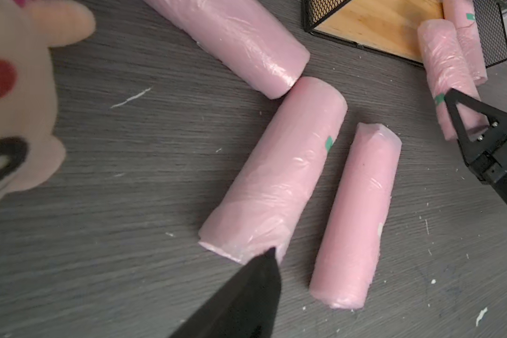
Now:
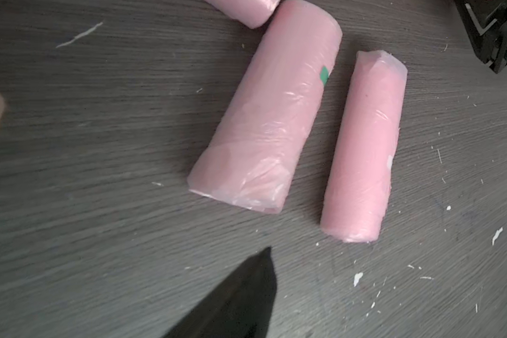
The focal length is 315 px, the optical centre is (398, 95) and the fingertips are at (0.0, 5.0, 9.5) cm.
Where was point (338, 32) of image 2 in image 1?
[344, 106]
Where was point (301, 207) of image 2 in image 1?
[293, 268]
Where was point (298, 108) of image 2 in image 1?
[304, 173]
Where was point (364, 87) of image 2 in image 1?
[362, 156]
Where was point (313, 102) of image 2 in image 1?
[317, 168]
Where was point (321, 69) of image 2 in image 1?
[326, 138]
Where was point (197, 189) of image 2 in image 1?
[207, 242]
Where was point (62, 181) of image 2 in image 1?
[92, 226]
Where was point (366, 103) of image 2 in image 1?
[363, 171]
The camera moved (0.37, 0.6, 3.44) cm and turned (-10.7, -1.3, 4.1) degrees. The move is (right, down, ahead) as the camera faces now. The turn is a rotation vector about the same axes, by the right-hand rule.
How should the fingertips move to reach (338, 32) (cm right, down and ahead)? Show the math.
Match in image 1: (344, 106)
Lens distortion: small, but non-square pixels can throw off triangulation
Depth ≈ 24.5 cm
Right of the camera ≈ -4.7 cm
Down from the camera ≈ -4.6 cm
Offset = (right, down, depth) − fingertips = (-4.7, -4.6, 24.5) − (0.0, 5.0, 9.5) = (-4.7, -9.6, 15.0) cm
Between the fingers? no
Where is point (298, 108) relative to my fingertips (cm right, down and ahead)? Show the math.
Match in image 1: (304, 173)
Lens distortion: small
Corrected for the turn = (304, 173) rotated by (10.7, 1.3, -4.1) degrees = (318, 118)
Parallax in x = 318 − 298 = 20 px
Pixels from centre = 318 − 398 = -80 px
Depth = (focal length × move right − pixels from centre × move ahead) / parallax = (315 × 0.37 − (-80) × 3.44) / 20 = (116.55 − (-275.2)) / 20 = 391.75 / 20 = 19.6 cm
Right of the camera = (x − centre x) × depth / focal length = (298 − 398) × 19.6 / 315 = -6.2 cm
Down from the camera = (y − centre y) × depth / focal length = (108 − 95) × 19.6 / 315 = 0.8 cm
Offset = (right, down, depth) − fingertips = (-6.2, 0.8, 19.6) − (0.0, 5.0, 9.5) = (-6.2, -4.2, 10.1) cm
Between the fingers? no
